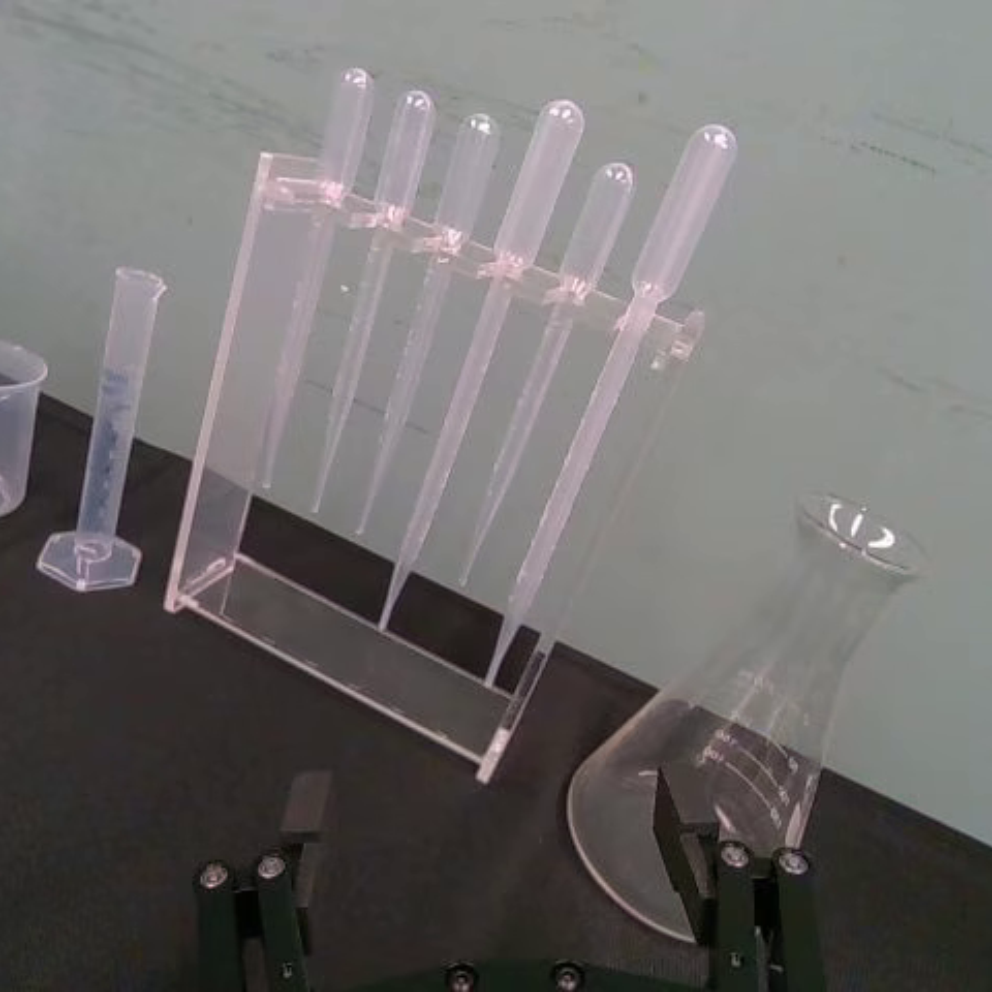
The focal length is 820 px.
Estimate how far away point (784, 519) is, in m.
0.62
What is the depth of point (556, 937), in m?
0.27
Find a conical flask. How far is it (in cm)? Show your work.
Pixel: (745, 722)
Endpoints: (612, 898), (909, 540)
Size in pixels = sqrt((909 - 612)^2 + (898 - 540)^2) = 465 px
True size: about 15.8 cm
Distance from the camera = focal length * true size / size in pixels = 820 * 15.8 / 465 = 27.9 cm
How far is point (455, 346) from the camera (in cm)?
65.9
